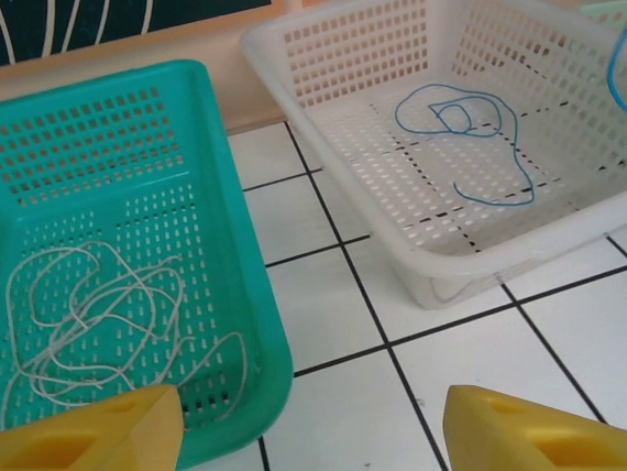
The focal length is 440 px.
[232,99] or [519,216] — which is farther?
[232,99]

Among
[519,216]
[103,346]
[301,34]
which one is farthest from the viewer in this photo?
[301,34]

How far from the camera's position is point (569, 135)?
38.7 centimetres

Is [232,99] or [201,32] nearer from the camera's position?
[201,32]

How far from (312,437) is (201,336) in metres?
0.11

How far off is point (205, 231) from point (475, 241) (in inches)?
9.08

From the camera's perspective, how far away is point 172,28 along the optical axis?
436 millimetres

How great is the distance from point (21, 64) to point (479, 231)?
0.46m

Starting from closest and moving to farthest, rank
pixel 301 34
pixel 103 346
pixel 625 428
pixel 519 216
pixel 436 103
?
pixel 625 428, pixel 103 346, pixel 519 216, pixel 301 34, pixel 436 103

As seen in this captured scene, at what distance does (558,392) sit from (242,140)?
1.234 ft

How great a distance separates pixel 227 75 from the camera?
485 mm

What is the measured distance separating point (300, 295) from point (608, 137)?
28.1 centimetres

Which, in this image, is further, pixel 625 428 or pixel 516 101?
pixel 516 101

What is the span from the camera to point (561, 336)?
11.61 inches

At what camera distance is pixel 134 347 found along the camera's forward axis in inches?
12.43

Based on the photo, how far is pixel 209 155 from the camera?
13.01 inches

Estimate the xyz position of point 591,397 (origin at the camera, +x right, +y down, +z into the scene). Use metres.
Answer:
(0.171, 0.100, 0.266)

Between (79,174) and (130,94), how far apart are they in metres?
0.10

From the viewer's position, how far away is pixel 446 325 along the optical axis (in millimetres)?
309

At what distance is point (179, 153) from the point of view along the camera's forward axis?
43.3 cm

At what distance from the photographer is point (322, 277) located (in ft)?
1.14

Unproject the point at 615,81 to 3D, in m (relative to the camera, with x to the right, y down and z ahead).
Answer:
(0.236, -0.120, 0.344)

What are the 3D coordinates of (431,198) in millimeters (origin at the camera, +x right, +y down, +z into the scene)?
(105, -33, 388)
